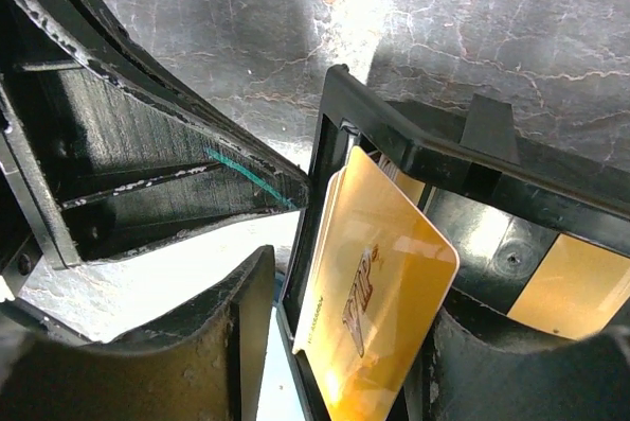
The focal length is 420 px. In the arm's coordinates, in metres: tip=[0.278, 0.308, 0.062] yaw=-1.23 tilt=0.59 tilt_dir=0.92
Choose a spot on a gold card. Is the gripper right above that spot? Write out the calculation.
Gold card: at (383, 269)
Going straight down, the gripper lands at: (330, 256)
Offset right in the picture ≈ 0.028 m
Offset up in the picture ≈ 0.021 m, after correcting for the viewing angle (in raw pixels, the point is below the landing spot)
Picture right, in the arm's axes = (cos(yaw), sin(yaw)) = (cos(-1.23), sin(-1.23)) = (0.334, -0.942)
Picture up, in the arm's axes = (-sin(yaw), cos(yaw)) = (0.942, 0.334)
Move = offset right × picture right + offset up × picture up = 0.028 × (0.334, -0.942) + 0.021 × (0.942, 0.334) = (0.029, -0.019) m
Goal = tip + move = (0.278, 0.308) + (0.029, -0.019) = (0.307, 0.289) m
Distance to move = √(0.029² + (-0.019)²) = 0.035 m
Lined up (within 0.02 m)? 0.035 ≥ 0.02, so no
